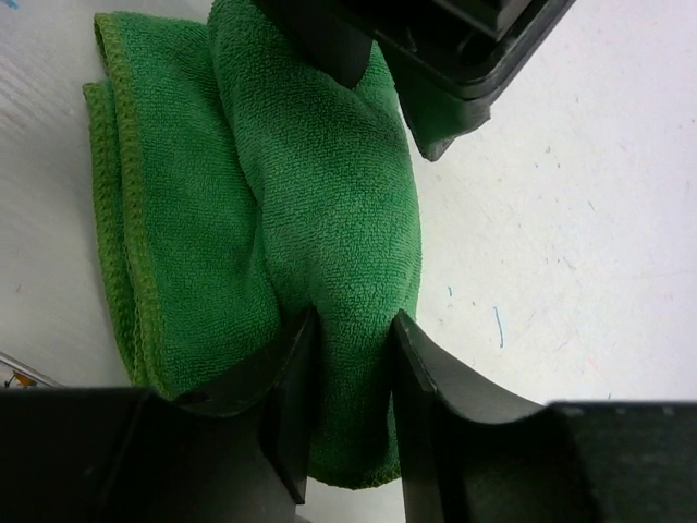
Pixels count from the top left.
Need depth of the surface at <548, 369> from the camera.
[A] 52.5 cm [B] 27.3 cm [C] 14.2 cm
[B]
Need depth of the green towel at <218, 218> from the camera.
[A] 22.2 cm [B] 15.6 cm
[B]
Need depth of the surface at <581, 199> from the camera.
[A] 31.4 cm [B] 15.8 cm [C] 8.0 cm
[A]
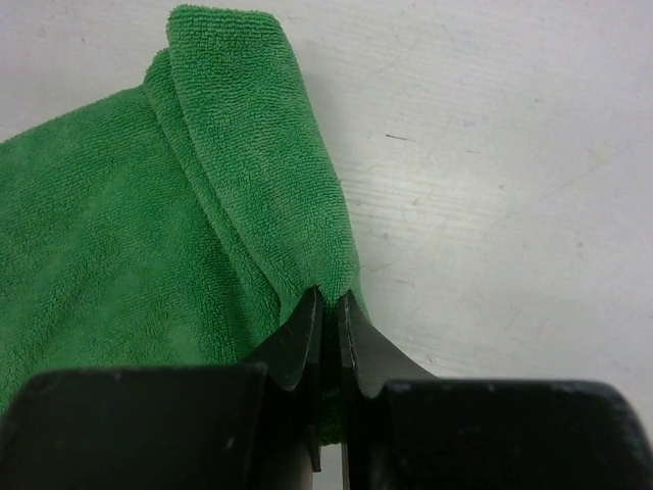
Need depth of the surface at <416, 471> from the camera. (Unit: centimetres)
3.0 cm
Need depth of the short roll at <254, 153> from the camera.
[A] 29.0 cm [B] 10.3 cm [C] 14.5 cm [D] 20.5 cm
[C]
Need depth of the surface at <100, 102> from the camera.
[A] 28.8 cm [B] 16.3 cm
[B]
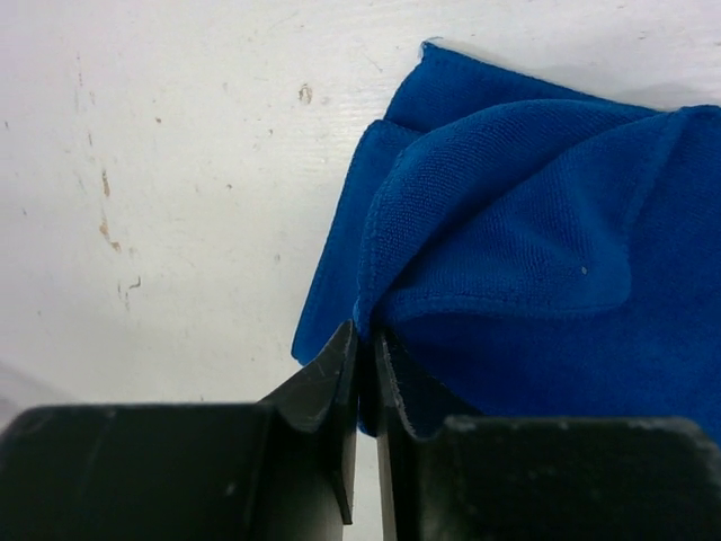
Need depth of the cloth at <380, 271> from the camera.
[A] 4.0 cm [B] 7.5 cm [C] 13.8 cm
[C]
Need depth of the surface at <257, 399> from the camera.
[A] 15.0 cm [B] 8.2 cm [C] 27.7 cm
[C]
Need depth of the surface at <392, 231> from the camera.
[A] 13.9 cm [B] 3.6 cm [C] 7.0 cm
[A]
